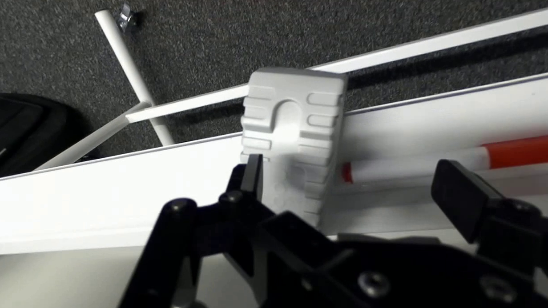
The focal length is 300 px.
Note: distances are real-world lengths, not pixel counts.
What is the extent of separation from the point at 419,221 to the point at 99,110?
1.182 metres

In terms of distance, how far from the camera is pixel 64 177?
0.330 meters

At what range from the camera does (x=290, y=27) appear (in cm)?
82.8

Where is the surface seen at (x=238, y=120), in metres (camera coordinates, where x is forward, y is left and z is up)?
(1.012, 0.119, 0.111)

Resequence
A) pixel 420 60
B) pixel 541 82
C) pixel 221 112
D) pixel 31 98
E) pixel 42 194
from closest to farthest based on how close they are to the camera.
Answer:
pixel 541 82
pixel 42 194
pixel 420 60
pixel 221 112
pixel 31 98

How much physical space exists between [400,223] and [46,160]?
116.3 centimetres

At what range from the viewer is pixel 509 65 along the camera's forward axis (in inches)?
30.16

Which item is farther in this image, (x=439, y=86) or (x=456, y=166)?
(x=439, y=86)

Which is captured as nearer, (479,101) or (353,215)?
(479,101)

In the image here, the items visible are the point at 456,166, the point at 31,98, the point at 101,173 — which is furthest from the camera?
the point at 31,98

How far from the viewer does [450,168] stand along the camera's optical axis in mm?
155

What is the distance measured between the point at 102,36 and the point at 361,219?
3.423ft

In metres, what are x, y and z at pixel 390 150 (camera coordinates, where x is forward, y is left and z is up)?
(0.227, -0.086, 0.003)

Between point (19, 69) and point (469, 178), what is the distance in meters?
1.433

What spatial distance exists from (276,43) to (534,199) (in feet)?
2.482

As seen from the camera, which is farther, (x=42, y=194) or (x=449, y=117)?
(x=42, y=194)

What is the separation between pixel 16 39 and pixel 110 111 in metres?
0.379

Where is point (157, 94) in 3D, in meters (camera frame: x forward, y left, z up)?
(1.023, 0.392, 0.203)

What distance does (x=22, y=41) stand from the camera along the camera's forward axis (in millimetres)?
1039

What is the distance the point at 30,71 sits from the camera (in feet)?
3.588

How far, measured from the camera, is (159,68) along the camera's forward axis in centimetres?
97.4

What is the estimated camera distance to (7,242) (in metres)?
0.394

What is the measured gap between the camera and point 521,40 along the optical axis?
735mm
